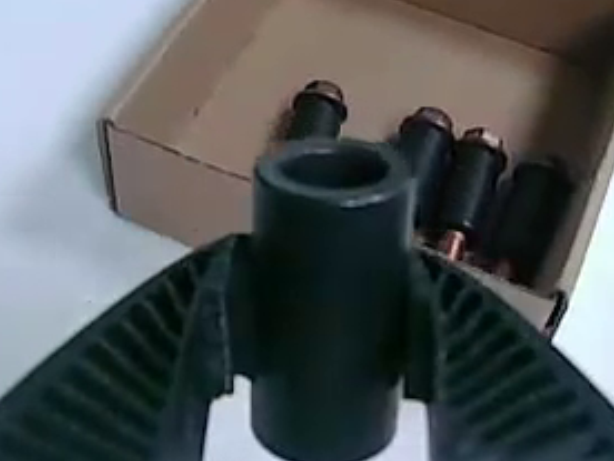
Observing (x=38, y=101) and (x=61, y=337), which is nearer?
(x=61, y=337)

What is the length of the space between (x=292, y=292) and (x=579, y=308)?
22.7 centimetres

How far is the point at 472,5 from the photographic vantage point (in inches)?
15.98

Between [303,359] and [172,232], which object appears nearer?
[303,359]

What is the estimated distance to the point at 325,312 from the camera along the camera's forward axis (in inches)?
5.29

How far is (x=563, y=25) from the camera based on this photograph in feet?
1.287

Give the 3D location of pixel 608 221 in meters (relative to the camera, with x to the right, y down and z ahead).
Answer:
(0.110, -0.003, 0.362)

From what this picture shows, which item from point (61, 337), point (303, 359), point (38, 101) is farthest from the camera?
point (38, 101)

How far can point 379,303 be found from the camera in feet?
0.446

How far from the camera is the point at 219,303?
0.418 feet

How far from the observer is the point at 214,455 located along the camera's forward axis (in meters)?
0.305

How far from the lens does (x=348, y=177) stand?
5.56 inches

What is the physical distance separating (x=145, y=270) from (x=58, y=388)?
23.3 cm

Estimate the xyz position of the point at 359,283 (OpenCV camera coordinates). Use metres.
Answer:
(0.007, 0.007, 0.133)

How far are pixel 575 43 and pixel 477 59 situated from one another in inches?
1.58

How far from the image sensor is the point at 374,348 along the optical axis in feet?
0.457

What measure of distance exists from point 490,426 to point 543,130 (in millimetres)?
296

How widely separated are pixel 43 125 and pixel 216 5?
7.9 centimetres

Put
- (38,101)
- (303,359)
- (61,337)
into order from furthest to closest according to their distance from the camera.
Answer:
(38,101) > (61,337) > (303,359)

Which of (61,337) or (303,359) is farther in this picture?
(61,337)

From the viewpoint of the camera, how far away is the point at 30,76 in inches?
15.29

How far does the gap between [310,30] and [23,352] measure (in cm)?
17.2

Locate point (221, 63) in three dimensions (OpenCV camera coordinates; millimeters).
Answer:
(-33, -64, 383)
